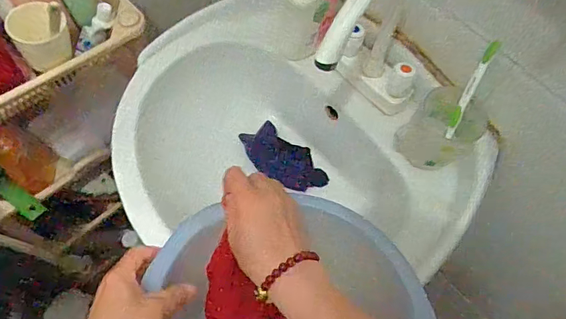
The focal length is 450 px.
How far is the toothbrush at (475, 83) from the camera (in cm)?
57.8
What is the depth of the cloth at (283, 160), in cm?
79.0
